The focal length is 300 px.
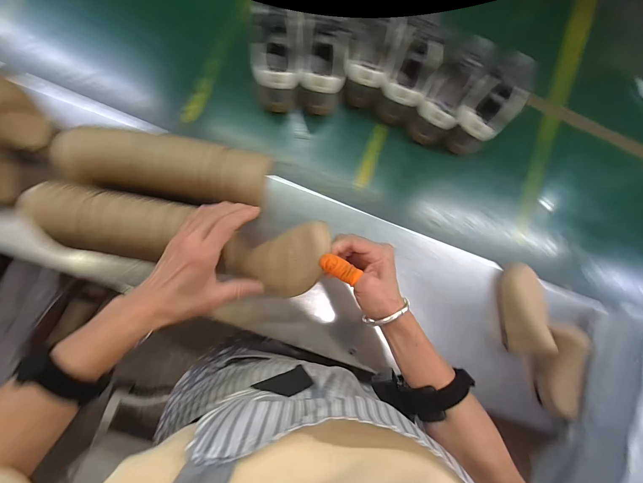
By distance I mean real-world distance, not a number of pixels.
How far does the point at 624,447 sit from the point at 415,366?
44.6cm

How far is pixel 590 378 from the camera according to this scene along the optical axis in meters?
0.56

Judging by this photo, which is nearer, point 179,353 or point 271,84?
point 271,84

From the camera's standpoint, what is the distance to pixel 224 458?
17.8 cm

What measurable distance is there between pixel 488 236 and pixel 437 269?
13.7 cm

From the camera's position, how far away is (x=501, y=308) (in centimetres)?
58.7

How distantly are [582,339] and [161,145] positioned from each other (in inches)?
28.83

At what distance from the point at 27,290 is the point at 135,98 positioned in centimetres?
79.7

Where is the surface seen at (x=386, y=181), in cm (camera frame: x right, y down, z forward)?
(13.3, -12.3, 62.0)

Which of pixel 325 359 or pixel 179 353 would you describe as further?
pixel 179 353

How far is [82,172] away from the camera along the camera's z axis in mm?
370

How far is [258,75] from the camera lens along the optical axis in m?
0.51

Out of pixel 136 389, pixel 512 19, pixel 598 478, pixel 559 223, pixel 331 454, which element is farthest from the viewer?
pixel 136 389

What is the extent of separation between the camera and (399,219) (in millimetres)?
605

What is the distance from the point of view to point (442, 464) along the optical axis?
202 mm

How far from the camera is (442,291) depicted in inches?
23.35

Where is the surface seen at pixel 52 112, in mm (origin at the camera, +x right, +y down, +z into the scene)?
(-438, -209, 495)

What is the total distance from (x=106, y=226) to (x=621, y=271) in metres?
1.04

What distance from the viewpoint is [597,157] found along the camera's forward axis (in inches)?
28.42

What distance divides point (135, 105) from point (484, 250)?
2.391 feet

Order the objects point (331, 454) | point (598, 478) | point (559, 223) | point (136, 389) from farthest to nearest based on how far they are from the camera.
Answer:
point (136, 389)
point (559, 223)
point (598, 478)
point (331, 454)

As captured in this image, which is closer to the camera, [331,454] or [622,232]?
[331,454]

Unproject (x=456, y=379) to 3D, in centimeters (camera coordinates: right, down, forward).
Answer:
(14.7, 15.1, 33.1)
